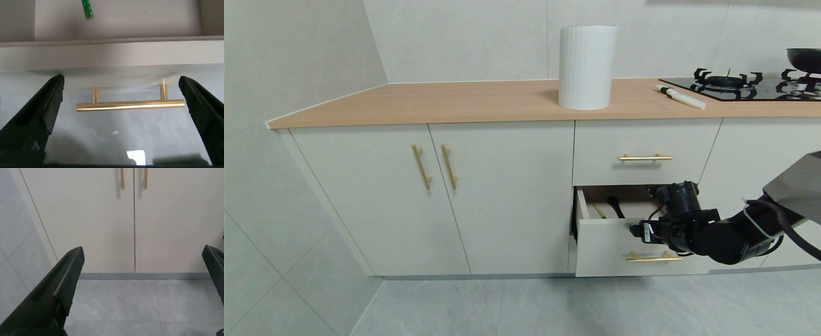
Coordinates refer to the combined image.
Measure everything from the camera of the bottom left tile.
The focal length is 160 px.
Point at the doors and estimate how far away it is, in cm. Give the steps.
Pixel: (88, 222)
Opposite edges: (42, 220), (133, 220)
Size in the image = 133 - 42 = 91 px
Physical size ≈ 39.0 cm
Depth = focal length * physical size / size in the image = 160 * 39.0 / 91 = 68.6 cm
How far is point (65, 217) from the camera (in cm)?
67.1
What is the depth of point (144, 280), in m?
1.00
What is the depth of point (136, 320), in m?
0.80
